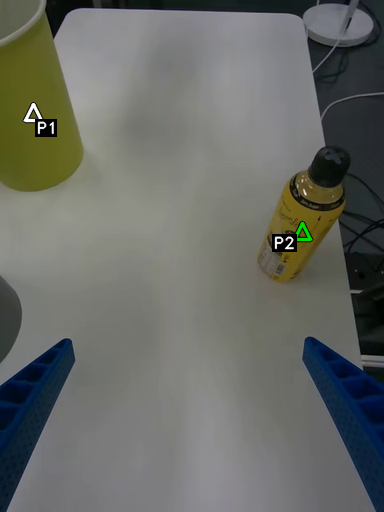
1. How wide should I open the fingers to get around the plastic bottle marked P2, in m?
0.06 metres.
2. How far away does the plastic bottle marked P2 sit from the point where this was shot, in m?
0.33 metres.
